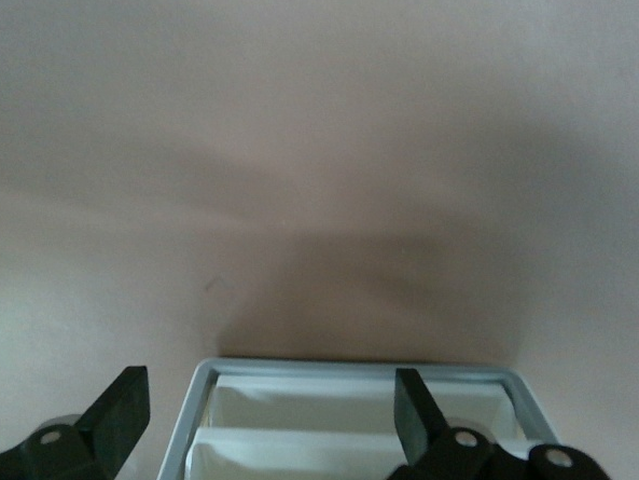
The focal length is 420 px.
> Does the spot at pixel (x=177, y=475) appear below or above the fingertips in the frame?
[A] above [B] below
[B]
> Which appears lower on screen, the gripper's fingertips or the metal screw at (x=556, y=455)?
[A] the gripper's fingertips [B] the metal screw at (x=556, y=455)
[B]
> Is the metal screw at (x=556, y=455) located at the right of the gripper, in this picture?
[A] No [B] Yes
[B]
